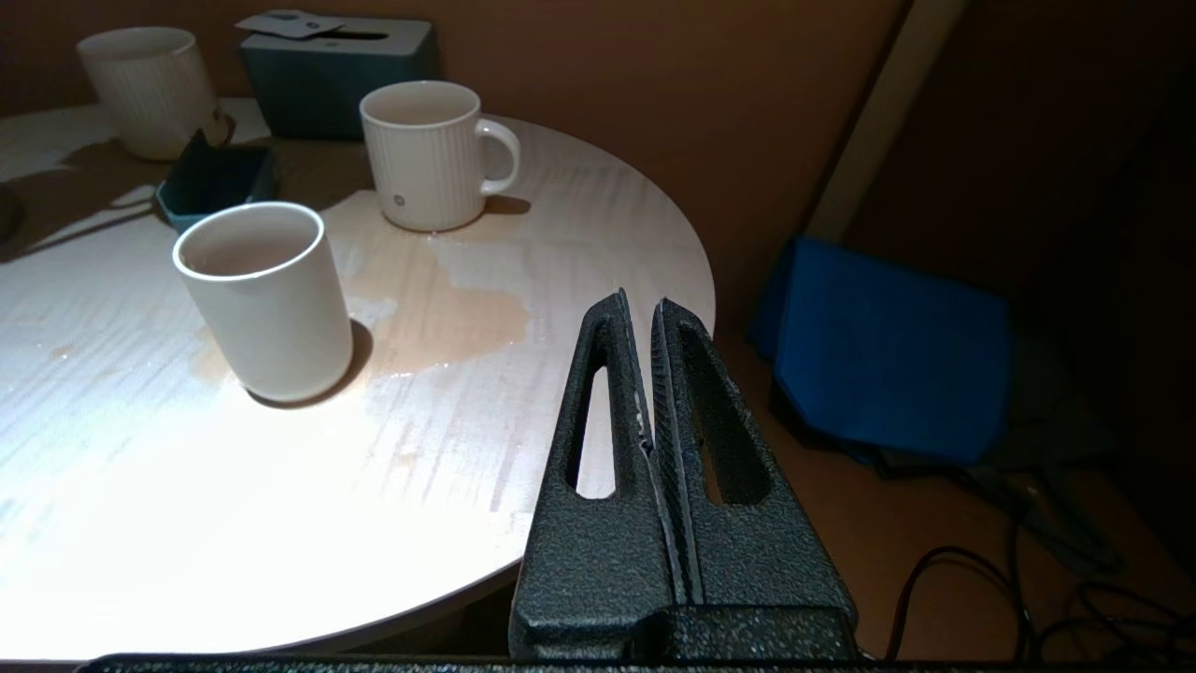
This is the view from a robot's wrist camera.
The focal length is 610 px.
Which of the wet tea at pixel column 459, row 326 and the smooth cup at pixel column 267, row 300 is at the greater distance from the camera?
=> The wet tea.
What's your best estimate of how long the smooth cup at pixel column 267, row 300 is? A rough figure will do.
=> 116 millimeters.
